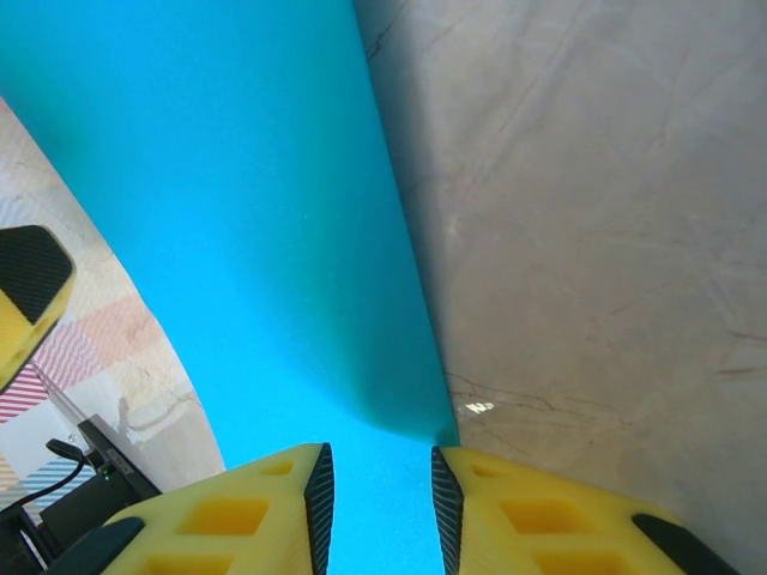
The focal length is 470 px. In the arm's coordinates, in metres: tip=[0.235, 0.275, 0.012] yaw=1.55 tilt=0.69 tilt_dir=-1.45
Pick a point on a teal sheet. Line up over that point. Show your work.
Teal sheet: pixel (229, 229)
Where the gripper would land: (401, 449)
Error right in the picture ~ -0.046 m
Error up in the picture ~ 0.037 m
Picture right, in the arm's axes = (cos(yaw), sin(yaw)) = (cos(1.55), sin(1.55)) = (0.021, 1.000)
Picture up, in the arm's axes = (-sin(yaw), cos(yaw)) = (-1.000, 0.021)
Move = error right * picture right + error up * picture up = -0.046 * (0.021, 1.000) + 0.037 * (-1.000, 0.021) = (-0.038, -0.045) m
New position = tip + move = (0.235, 0.275) + (-0.038, -0.045) = (0.197, 0.230) m
Length of the move = sqrt((-0.038)**2 + (-0.045)**2) = 0.059 m
Lined up before moving (within 0.02 m)? 0.059 >= 0.02, so no
